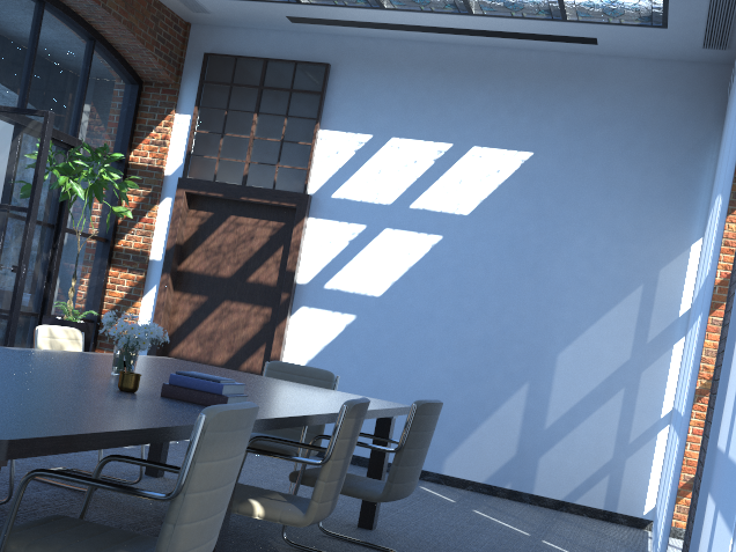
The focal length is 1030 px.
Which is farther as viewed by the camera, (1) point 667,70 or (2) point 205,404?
(1) point 667,70

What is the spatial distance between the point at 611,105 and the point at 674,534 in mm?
3697

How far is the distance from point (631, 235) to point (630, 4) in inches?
79.9

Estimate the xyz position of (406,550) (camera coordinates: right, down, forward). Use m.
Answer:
(0.23, 1.62, 6.02)

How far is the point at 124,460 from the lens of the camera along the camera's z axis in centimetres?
351

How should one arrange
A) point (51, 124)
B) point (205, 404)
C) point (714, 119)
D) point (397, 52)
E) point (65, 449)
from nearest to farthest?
1. point (65, 449)
2. point (205, 404)
3. point (51, 124)
4. point (714, 119)
5. point (397, 52)

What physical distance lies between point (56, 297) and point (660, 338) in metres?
5.49

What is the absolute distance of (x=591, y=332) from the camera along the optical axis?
907cm

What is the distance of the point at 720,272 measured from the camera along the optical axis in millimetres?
8756

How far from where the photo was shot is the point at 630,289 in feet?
29.6

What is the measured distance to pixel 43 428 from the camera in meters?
2.65

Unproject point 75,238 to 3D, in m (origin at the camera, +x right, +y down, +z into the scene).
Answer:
(-2.82, -0.36, 9.77)

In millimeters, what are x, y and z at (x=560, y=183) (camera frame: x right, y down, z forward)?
(1695, -814, 9272)

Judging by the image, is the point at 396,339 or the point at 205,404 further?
the point at 396,339

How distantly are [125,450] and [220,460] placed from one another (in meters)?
4.95

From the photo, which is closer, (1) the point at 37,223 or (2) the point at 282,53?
(1) the point at 37,223

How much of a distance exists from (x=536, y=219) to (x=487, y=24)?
1.74 meters

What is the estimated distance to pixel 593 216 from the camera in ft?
30.1

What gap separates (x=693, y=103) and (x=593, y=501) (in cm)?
351

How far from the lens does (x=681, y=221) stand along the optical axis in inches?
353

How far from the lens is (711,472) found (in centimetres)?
301

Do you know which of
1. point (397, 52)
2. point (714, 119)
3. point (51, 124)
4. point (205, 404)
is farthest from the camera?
point (397, 52)

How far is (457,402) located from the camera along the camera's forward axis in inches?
366
